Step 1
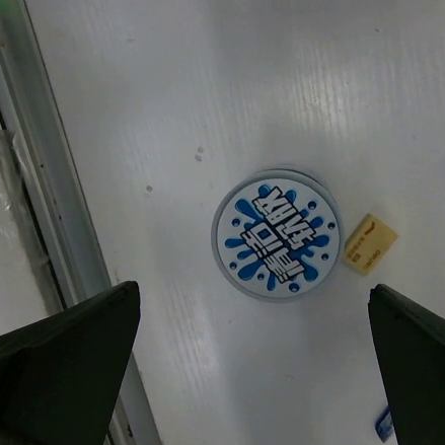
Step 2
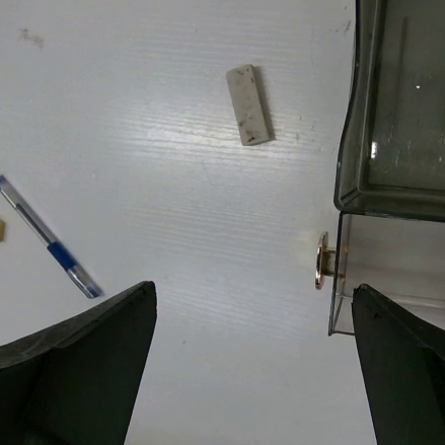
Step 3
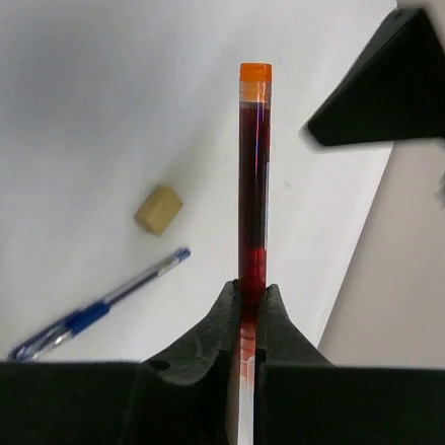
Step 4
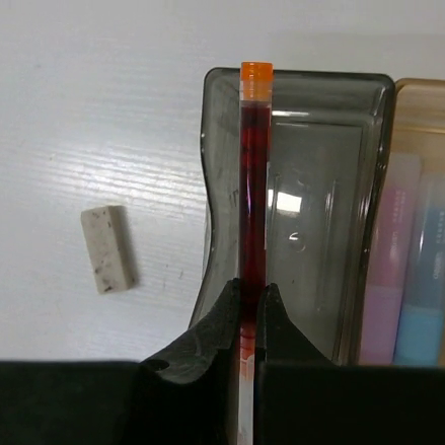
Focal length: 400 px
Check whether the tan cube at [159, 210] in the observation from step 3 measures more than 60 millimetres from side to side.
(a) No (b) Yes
a
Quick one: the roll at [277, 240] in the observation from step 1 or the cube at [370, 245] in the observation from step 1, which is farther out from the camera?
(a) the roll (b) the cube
b
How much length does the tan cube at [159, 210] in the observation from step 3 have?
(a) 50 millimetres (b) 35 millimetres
b
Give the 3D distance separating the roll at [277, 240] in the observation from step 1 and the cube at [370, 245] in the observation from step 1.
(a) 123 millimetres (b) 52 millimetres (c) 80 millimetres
c
